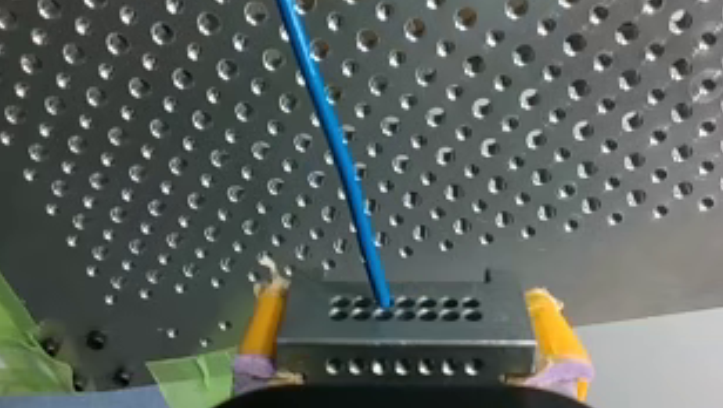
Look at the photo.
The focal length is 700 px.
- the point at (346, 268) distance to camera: 356 mm
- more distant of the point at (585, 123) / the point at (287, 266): The point at (287, 266)
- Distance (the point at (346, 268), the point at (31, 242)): 157 mm
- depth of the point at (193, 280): 369 mm
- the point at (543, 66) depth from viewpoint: 284 mm
